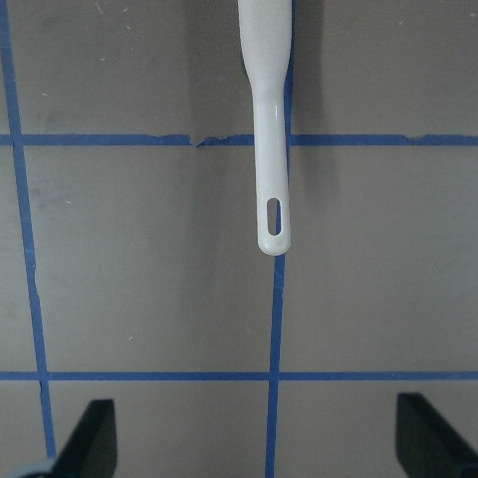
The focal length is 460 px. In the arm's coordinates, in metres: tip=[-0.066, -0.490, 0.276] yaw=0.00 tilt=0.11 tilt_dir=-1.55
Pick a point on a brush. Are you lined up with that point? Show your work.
Brush: at (267, 128)
Spot straight below the gripper: (231, 237)
Offset right in the image: about 0.026 m
Offset up in the image: about 0.098 m
Image right, in the arm's axes = (cos(yaw), sin(yaw)) = (cos(0.00), sin(0.00)) = (1.000, 0.000)
Image up, in the arm's axes = (-sin(yaw), cos(yaw)) = (0.000, 1.000)
Move = offset right * image right + offset up * image up = 0.026 * (1.000, 0.000) + 0.098 * (0.000, 1.000) = (0.026, 0.098) m
Goal = tip + move = (-0.066, -0.490) + (0.026, 0.098) = (-0.040, -0.392) m
Length of the move = sqrt(0.026^2 + 0.098^2) = 0.101 m
Lined up (within 0.02 m)? 0.101 >= 0.02, so no
